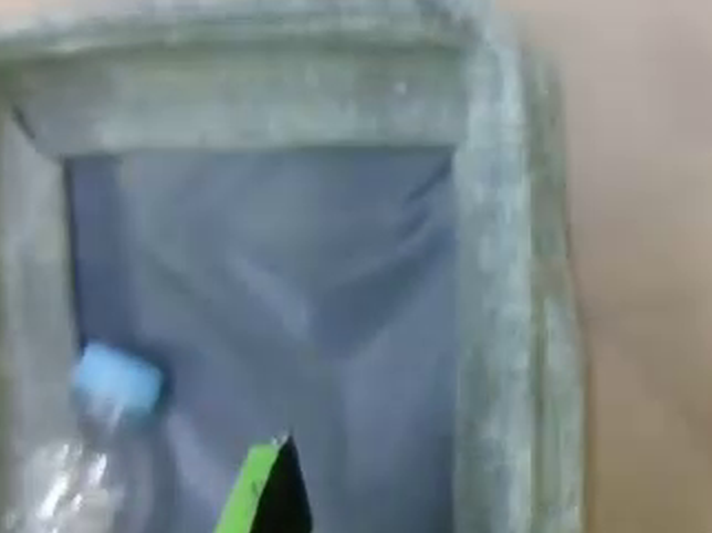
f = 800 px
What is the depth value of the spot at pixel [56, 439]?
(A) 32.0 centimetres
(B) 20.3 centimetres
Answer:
(A)
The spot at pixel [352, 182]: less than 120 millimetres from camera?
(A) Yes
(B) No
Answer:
(B)
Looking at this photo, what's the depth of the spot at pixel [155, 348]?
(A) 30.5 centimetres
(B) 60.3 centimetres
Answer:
(A)
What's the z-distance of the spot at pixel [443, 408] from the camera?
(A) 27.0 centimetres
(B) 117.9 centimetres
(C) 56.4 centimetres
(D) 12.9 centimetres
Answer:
(A)
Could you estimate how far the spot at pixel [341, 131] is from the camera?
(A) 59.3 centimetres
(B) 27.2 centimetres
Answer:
(B)
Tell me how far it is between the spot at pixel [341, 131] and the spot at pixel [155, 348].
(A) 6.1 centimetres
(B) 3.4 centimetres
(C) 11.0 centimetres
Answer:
(C)
